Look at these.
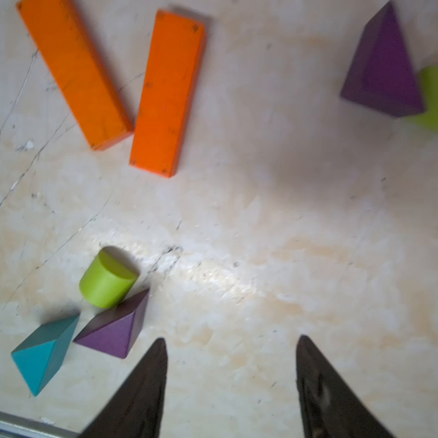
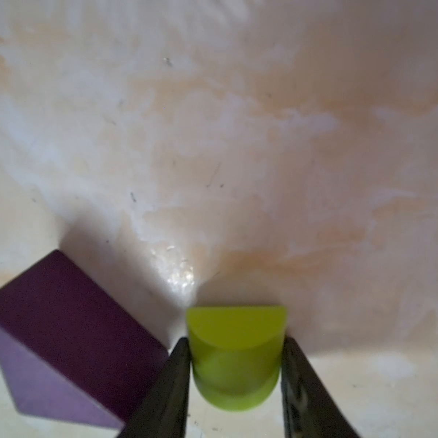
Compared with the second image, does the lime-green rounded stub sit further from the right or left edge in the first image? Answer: right
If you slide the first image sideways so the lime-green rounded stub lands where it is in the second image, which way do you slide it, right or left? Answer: right
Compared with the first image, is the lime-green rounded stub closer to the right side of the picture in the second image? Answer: yes
